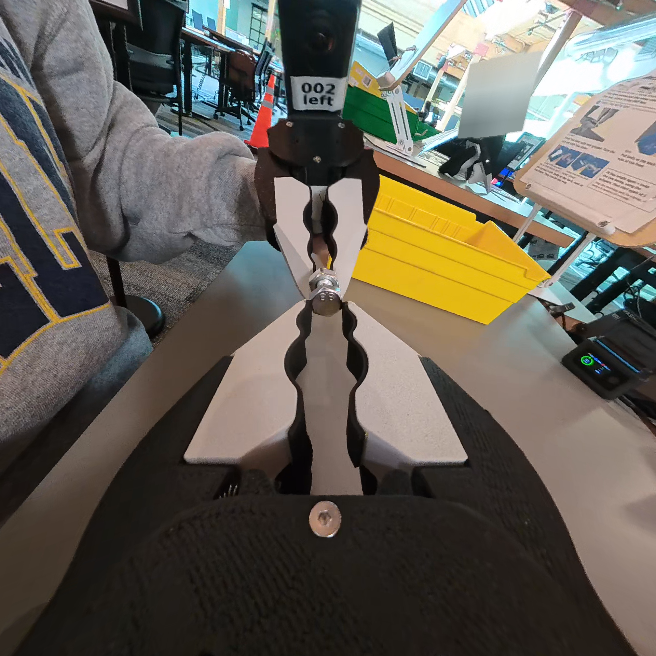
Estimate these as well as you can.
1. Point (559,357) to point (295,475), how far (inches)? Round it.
~18 inches
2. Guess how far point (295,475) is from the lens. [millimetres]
~179 millimetres
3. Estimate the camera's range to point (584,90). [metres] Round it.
~4.80 metres
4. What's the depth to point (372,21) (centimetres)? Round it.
~492 centimetres
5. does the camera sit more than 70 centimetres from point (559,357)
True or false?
false
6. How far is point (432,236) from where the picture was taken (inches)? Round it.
~13 inches
